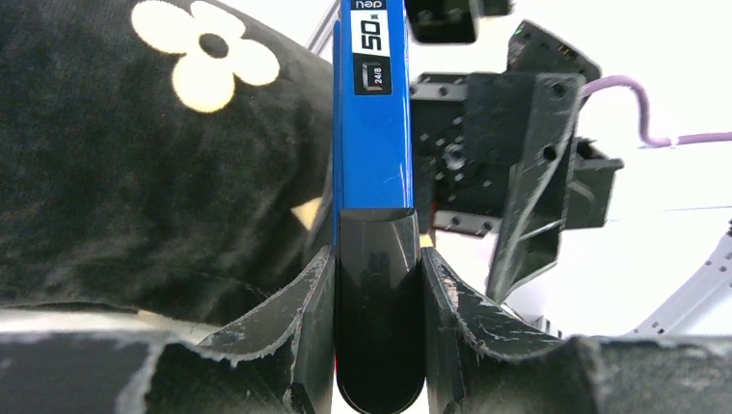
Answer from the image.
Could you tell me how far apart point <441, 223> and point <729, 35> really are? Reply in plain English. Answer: The distance is about 67.8 cm.
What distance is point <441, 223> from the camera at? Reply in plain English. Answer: Its depth is about 26.2 cm.
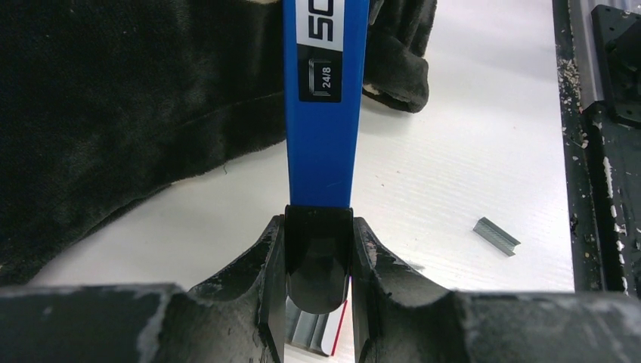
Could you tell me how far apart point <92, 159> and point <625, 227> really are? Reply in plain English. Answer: The distance is about 42.6 cm.
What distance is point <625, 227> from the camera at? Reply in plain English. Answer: Its depth is about 29.3 cm.
